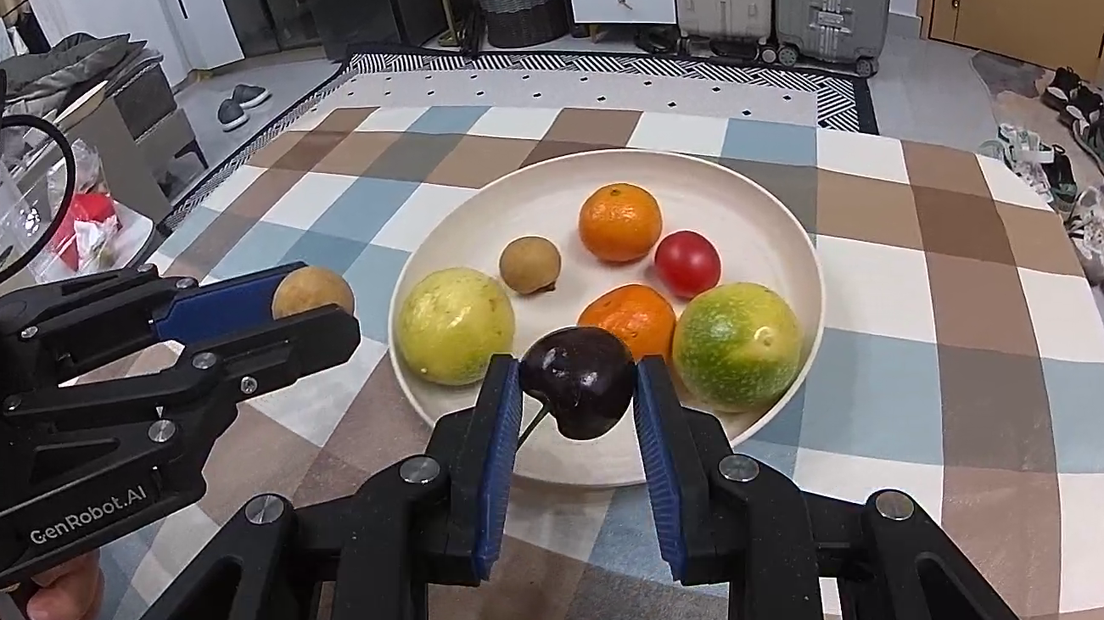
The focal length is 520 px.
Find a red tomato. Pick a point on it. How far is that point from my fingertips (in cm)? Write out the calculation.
Where the fingertips would meet: pixel (579, 389), depth ~ 12.9 cm
Red tomato: pixel (685, 257), depth ~ 22.9 cm
Ahead = object depth - fingertip depth = 22.9 - 12.9 = 10.0 cm
Right of the fingertips ~ 4.8 cm
Down from the fingertips ~ -3.1 cm
Straight-line distance = sqrt(ahead**2 + right**2 + down**2) = sqrt(10.0**2 + 4.8**2 + (-3.1)**2) = 11.5 cm
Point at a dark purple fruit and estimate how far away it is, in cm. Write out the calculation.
Pixel: (581, 371)
Edge pixels: (546, 336), (619, 419)
Size in pixels = sqrt((619 - 546)**2 + (419 - 336)**2) = 111 px
Physical size ~ 2.6 cm
Distance = focal length * physical size / size in pixels = 520 * 2.6 / 111 = 12.2 cm
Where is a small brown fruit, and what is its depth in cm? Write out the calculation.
Pixel: (529, 265)
Edge pixels: (500, 265), (561, 265)
Size in pixels = 561 - 500 = 61 px
Physical size ~ 2.9 cm
Distance = focal length * physical size / size in pixels = 520 * 2.9 / 61 = 24.7 cm
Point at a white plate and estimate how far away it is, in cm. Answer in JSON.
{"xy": [760, 242], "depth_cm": 25.1}
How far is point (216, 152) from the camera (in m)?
1.647
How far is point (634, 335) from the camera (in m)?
0.192
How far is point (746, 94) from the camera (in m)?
1.313
